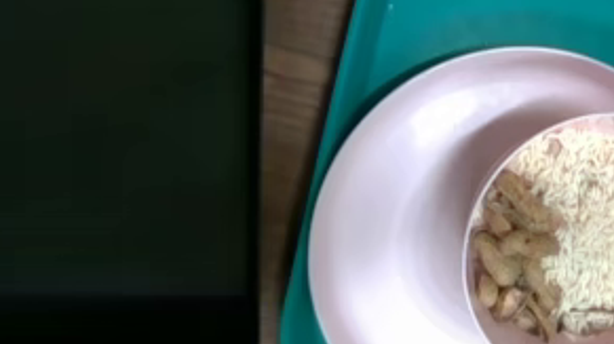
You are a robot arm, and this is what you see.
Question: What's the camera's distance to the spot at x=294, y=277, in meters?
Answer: Approx. 0.314m

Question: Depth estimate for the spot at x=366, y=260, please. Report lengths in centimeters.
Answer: Approx. 30.9cm

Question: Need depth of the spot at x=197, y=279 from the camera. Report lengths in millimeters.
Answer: Approx. 325mm

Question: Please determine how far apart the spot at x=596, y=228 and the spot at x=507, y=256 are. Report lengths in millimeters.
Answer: Approx. 43mm

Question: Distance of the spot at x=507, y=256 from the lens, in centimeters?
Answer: Approx. 28.9cm

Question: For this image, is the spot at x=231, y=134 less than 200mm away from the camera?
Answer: No

